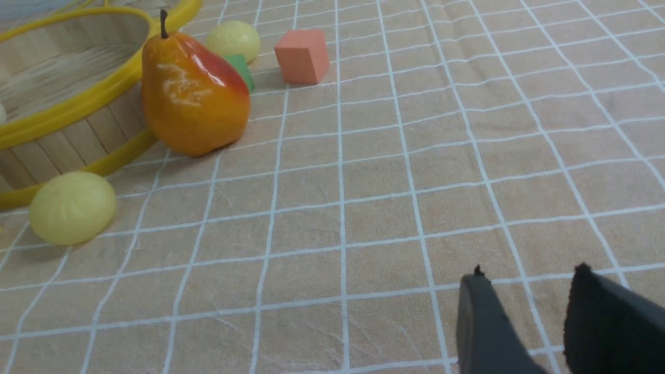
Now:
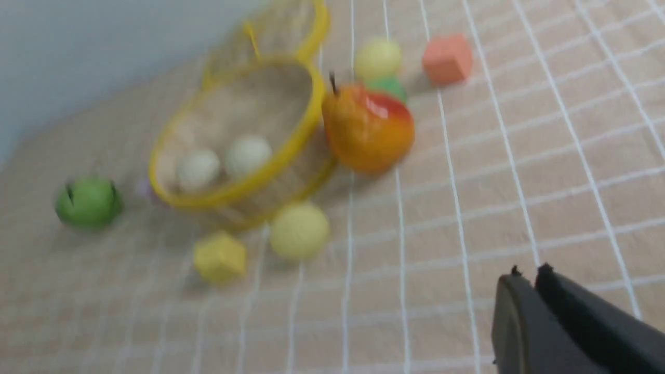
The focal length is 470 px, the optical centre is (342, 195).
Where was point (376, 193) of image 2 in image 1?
[188, 179]
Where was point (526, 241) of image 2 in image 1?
[336, 241]
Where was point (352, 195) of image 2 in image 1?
[158, 178]
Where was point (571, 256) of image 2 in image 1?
[379, 260]
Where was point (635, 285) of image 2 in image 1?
[437, 291]
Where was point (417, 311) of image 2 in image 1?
[193, 311]
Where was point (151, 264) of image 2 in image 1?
out of view
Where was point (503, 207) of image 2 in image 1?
[321, 205]
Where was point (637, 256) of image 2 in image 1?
[444, 264]
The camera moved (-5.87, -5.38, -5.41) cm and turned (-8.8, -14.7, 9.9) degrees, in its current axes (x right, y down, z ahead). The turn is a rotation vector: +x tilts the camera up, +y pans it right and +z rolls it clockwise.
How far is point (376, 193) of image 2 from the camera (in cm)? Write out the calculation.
In image 1: (188, 179)
Lens distortion: small
Corrected for the turn = (188, 179) rotated by (8.8, 14.7, -9.9) degrees = (306, 124)
Disparity in x = 306 - 376 = -70 px
Pixels from centre = 306 - 342 = -36 px
Depth = (focal length * move right - pixels from centre * move ahead) / disparity = (470 * (-5.87) - (-36) * (-5.41)) / (-70) = (-2758.9 - 194.76) / (-70) = -2953.66 / (-70) = 42.2 cm
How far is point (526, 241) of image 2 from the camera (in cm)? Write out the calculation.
In image 1: (336, 241)
Lens distortion: small
Corrected for the turn = (336, 241) rotated by (8.8, 14.7, -9.9) degrees = (460, 159)
Disparity in y = 159 - 241 = -82 px
Pixels from centre = 159 - 195 = -36 px
Depth = (focal length * move down - pixels from centre * move ahead) / disparity = (470 * (-5.38) - (-36) * (-5.41)) / (-82) = (-2528.6 - 194.76) / (-82) = -2723.36 / (-82) = 33.2 cm
